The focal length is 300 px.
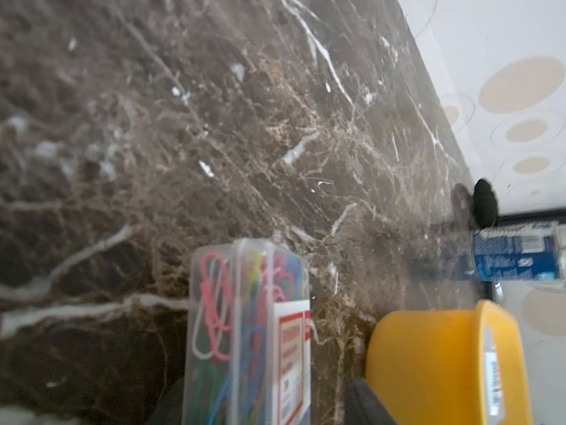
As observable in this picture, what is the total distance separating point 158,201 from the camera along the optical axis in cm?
9.7

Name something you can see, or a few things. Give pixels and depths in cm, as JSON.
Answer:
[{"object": "yellow tray", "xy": [429, 374], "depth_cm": 15.4}]

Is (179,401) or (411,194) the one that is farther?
(411,194)

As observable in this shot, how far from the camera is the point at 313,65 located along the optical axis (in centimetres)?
19.0

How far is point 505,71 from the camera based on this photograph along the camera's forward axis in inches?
18.74

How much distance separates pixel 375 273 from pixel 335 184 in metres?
0.074

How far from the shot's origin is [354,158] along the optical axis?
21.7 centimetres

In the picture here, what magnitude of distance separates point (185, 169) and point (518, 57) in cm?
54.8

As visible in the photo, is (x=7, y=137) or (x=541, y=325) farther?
(x=541, y=325)

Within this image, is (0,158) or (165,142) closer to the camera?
(0,158)

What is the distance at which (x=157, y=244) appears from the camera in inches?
3.73

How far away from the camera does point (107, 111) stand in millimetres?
89

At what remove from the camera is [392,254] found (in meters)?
0.251

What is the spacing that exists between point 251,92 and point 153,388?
118 mm

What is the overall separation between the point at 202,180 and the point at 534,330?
905 mm

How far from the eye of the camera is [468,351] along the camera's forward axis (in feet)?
0.479

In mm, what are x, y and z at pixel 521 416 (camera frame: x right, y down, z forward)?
(227, 183, 287)

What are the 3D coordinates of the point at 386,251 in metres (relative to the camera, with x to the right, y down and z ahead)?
(0.082, 0.030, 0.242)
